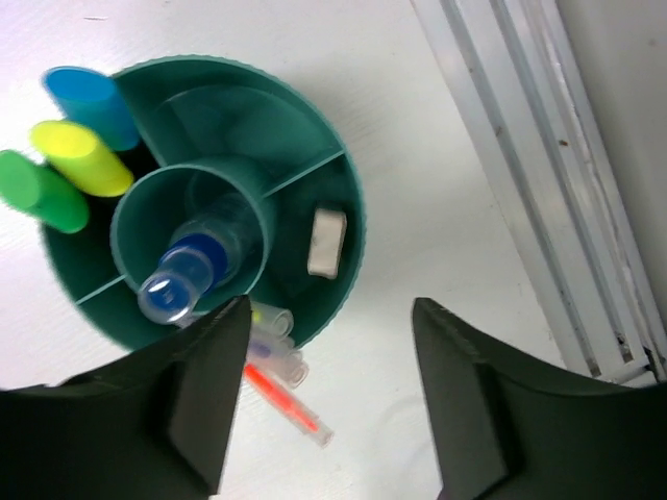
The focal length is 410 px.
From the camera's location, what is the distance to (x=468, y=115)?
28.3 cm

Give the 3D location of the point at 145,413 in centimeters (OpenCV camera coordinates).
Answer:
(-3.2, 2.8, 7.0)

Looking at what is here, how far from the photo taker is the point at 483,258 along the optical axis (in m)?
0.298

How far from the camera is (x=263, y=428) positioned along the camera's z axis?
1.065 ft

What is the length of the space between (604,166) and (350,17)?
0.225 meters

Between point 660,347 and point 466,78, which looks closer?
point 466,78

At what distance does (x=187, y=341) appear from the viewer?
9.9 centimetres

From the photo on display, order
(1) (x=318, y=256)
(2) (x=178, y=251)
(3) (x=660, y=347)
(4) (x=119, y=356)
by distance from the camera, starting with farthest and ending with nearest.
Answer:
(3) (x=660, y=347) > (4) (x=119, y=356) > (1) (x=318, y=256) > (2) (x=178, y=251)

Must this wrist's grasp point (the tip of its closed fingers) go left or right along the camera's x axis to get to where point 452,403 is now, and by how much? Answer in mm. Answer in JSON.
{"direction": "right", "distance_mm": 30}

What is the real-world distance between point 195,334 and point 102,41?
232mm

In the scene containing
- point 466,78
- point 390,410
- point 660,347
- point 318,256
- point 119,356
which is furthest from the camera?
point 660,347

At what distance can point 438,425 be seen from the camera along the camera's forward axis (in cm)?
11.5

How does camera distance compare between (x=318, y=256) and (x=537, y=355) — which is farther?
(x=537, y=355)

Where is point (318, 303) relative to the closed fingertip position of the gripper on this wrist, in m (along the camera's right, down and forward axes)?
(-0.006, 0.010, 0.081)

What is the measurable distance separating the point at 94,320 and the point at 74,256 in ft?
0.106

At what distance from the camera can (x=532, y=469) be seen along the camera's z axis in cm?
6.3

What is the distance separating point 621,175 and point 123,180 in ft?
1.156

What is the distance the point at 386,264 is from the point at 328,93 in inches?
4.82

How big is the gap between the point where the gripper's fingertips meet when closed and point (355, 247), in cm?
6.2

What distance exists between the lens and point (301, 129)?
9.69 inches

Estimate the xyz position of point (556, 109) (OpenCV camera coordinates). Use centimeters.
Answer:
(16.3, -10.0, 29.3)

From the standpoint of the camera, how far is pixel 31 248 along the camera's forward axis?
278mm

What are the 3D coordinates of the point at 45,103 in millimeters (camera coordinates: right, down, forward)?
(-179, -91, 255)

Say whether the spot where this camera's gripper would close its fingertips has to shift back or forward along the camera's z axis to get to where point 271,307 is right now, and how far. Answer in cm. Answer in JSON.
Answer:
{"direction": "forward", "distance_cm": 3.5}

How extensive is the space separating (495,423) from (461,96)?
25.4 cm

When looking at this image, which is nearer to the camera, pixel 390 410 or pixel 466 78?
pixel 466 78

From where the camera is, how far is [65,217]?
16.7cm
